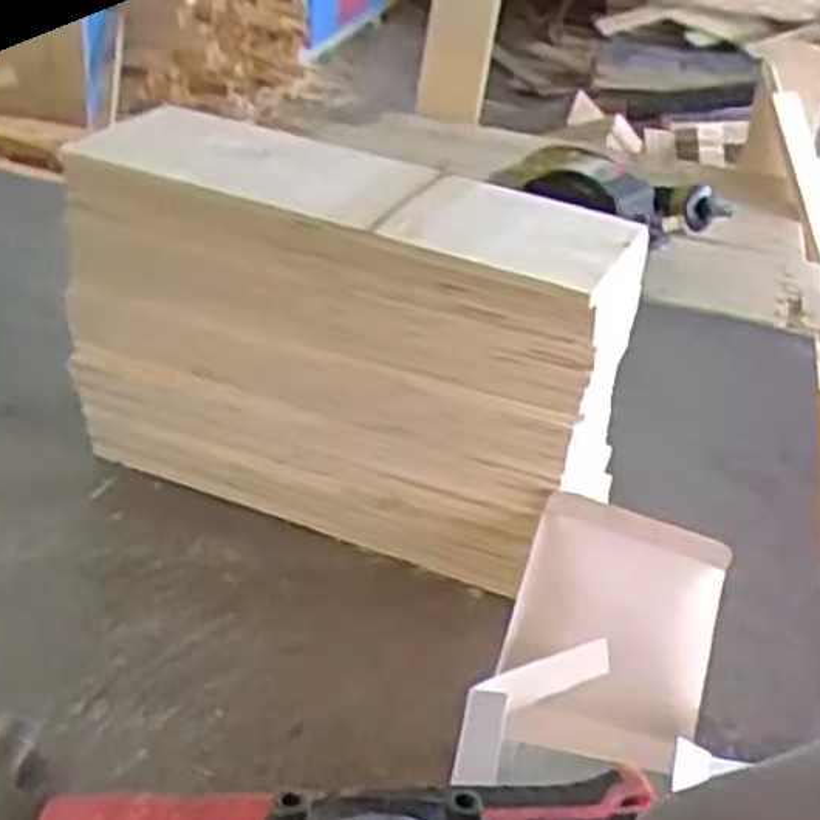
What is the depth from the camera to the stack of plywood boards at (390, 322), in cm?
77.3
